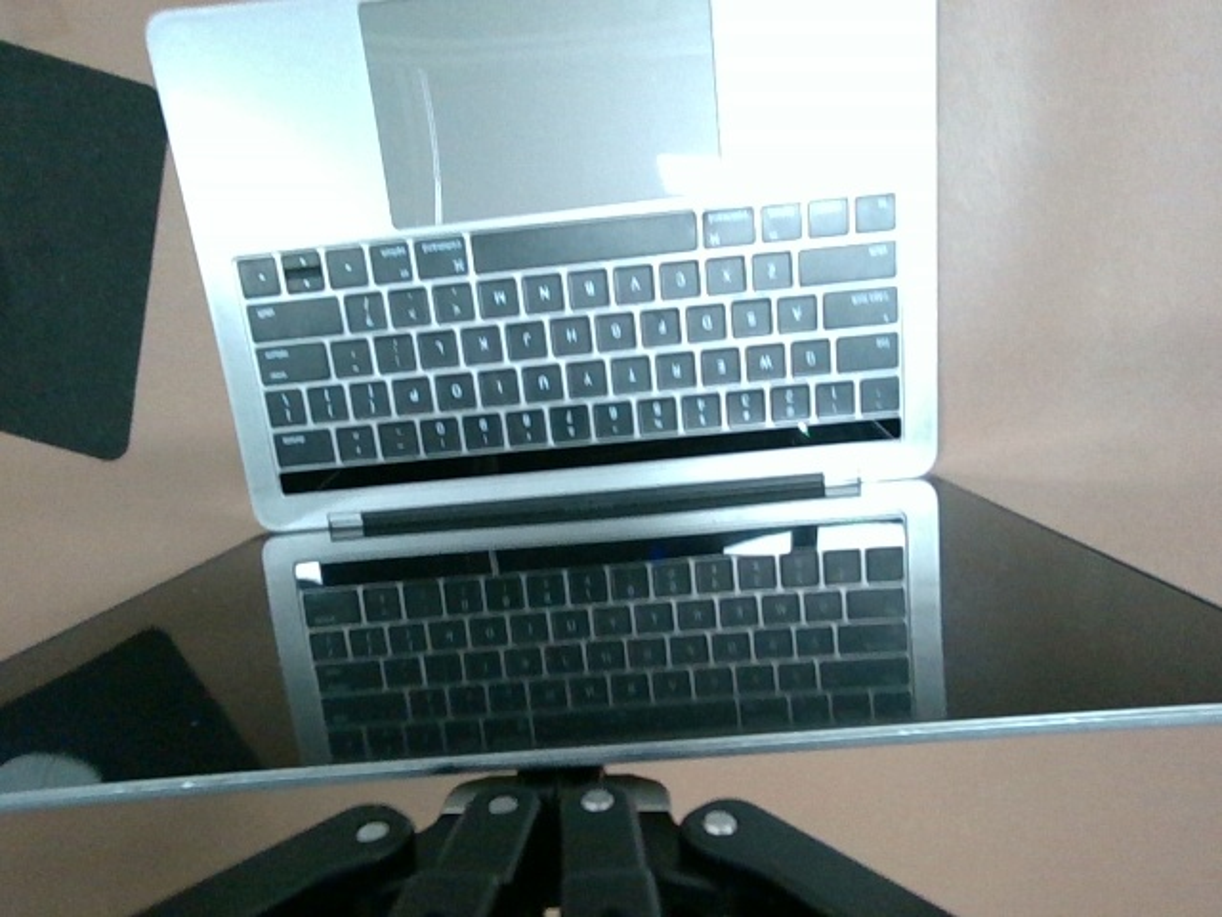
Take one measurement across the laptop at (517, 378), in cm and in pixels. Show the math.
True span ≈ 30.1 cm
Opposite edges: (227, 381), (935, 375)
Apparent span = sqrt((935 - 227)^2 + (381 - 375)^2) = 708 px
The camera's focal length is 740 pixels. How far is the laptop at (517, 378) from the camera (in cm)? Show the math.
Distance from the camera = focal length * true span / apparent span = 740 * 30.1 / 708 = 31.5 cm
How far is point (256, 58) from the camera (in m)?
0.286
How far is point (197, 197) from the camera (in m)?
0.299
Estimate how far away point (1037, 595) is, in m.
0.197
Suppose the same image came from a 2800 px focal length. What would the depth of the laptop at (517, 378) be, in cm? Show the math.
Distance from the camera = focal length * true span / apparent span = 2800 * 30.1 / 708 = 119.0 cm
